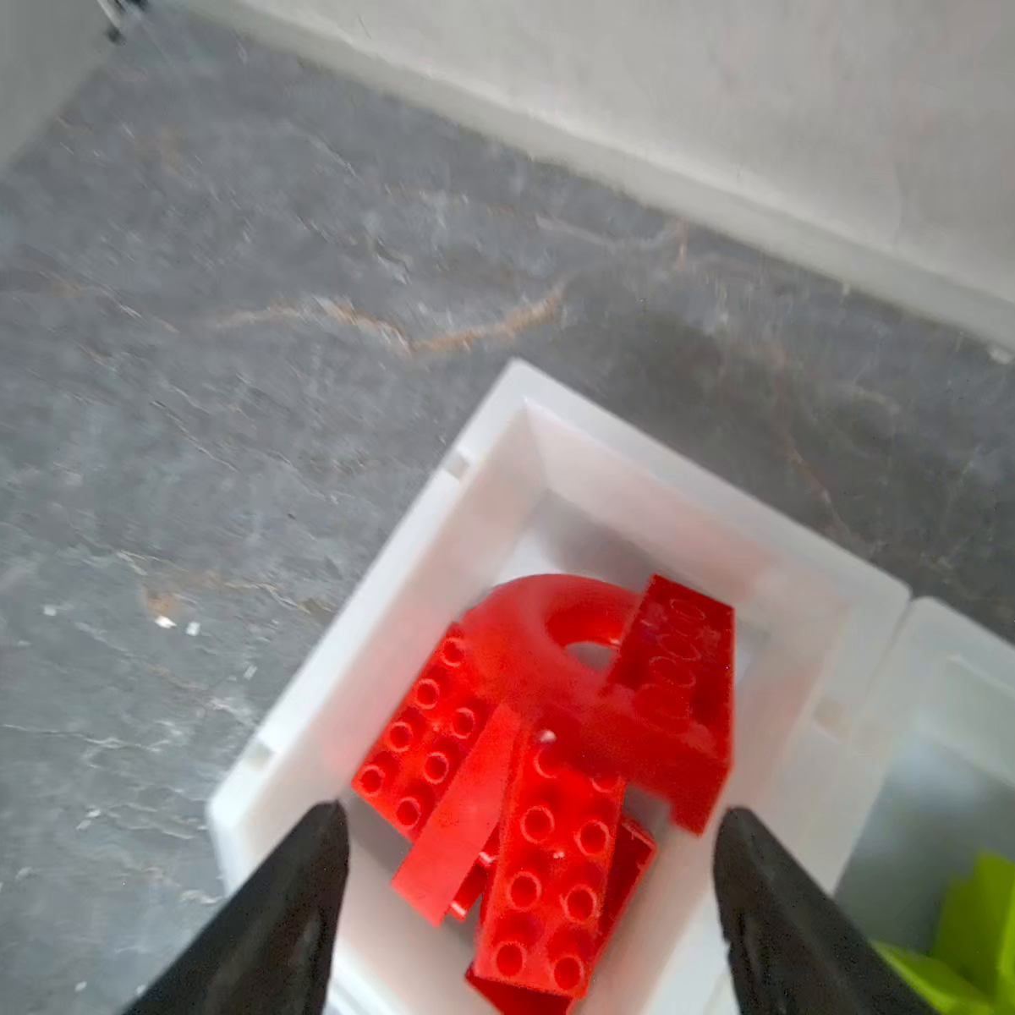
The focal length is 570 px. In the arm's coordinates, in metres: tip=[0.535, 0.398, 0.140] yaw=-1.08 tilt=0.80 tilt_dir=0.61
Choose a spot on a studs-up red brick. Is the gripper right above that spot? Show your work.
Studs-up red brick: at (513, 745)
Where the gripper would land: (554, 782)
Offset right in the picture ~ -0.014 m
Offset up in the picture ~ 0.008 m
Picture right, in the arm's axes = (cos(yaw), sin(yaw)) = (cos(-1.08), sin(-1.08)) = (0.471, -0.882)
Picture up, in the arm's axes = (-sin(yaw), cos(yaw)) = (0.882, 0.471)
Move = offset right * picture right + offset up * picture up = -0.014 * (0.471, -0.882) + 0.008 * (0.882, 0.471) = (0.000, 0.016) m
Goal = tip + move = (0.535, 0.398) + (0.000, 0.016) = (0.535, 0.414) m
Distance to move = sqrt(0.000**2 + 0.016**2) = 0.016 m
Lined up (within 0.02 m)? 0.016 < 0.02, so yes
